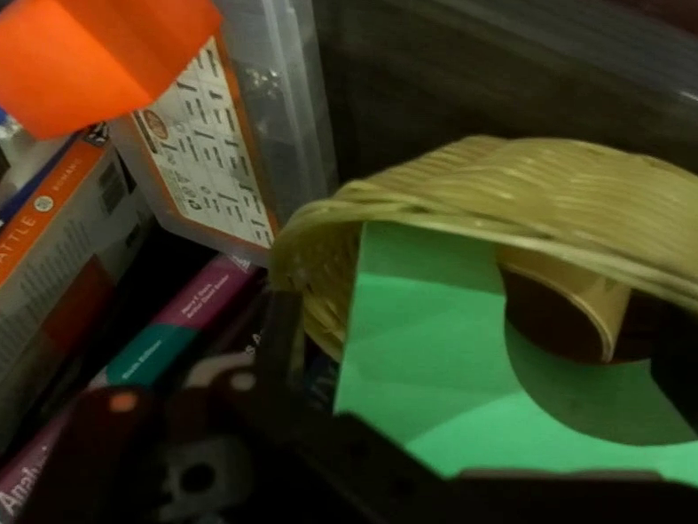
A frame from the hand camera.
the point at (233, 78) minus the point at (458, 180) depth (mm) = 41
the point at (694, 82) depth (from camera) (mm) = 173
front-most of the point at (599, 297), the point at (414, 131) = point at (599, 297)
estimated depth of the point at (654, 125) (mm) = 183
measured depth of the point at (568, 242) (mm) = 144
